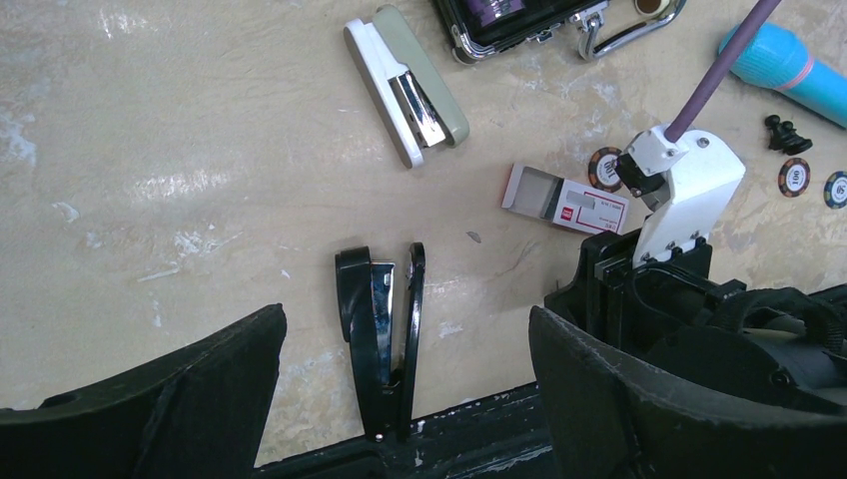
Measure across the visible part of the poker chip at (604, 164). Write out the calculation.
Physical span ≈ 3.7 cm
Opposite edges: (604, 190), (605, 148)
Span in pixels = sqrt((605 - 604)^2 + (190 - 148)^2) = 42 px
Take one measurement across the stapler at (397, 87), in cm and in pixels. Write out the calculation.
Physical span ≈ 4.7 cm
Opposite edges: (373, 99), (435, 70)
Span in pixels = sqrt((435 - 373)^2 + (99 - 70)^2) = 68 px
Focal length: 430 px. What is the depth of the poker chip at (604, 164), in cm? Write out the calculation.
Distance = focal length * physical span / span in pixels = 430 * 3.7 / 42 = 37.9 cm
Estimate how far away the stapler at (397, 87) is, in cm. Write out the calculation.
Distance = focal length * physical span / span in pixels = 430 * 4.7 / 68 = 29.7 cm
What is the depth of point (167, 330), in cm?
29.4
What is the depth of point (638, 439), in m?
0.073
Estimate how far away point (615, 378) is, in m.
0.083
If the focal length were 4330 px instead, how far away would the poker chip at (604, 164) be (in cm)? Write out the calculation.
Distance = focal length * physical span / span in pixels = 4330 * 3.7 / 42 = 381.5 cm
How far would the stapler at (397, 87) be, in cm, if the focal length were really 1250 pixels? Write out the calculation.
Distance = focal length * physical span / span in pixels = 1250 * 4.7 / 68 = 86.4 cm
